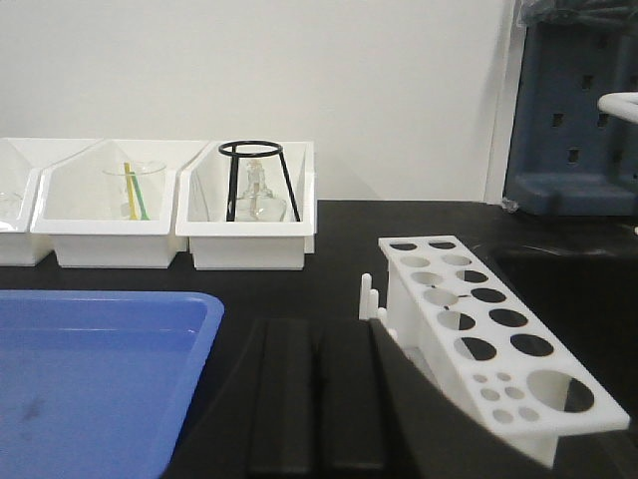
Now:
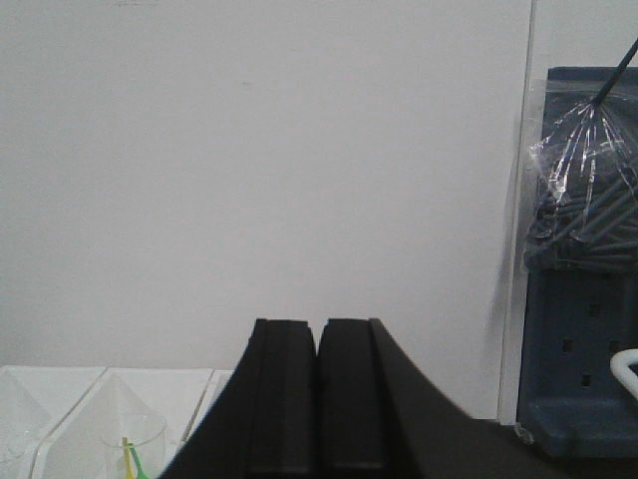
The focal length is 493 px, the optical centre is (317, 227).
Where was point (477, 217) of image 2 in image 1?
out of view
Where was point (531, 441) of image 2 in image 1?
[516, 208]
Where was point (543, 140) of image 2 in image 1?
out of view
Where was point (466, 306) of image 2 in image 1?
[460, 84]
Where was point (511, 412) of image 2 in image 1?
[498, 191]
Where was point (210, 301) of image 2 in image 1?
[204, 80]
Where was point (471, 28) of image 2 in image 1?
out of view
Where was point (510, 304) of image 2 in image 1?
[505, 79]
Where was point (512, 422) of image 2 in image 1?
[499, 201]
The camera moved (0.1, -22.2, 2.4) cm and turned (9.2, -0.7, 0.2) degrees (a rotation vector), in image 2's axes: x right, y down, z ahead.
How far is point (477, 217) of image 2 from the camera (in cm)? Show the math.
In image 1: out of view, so can't triangulate
Estimated depth ≈ 74.5 cm
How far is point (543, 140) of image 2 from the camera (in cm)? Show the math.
In image 1: out of view, so can't triangulate
Estimated depth ≈ 68.3 cm
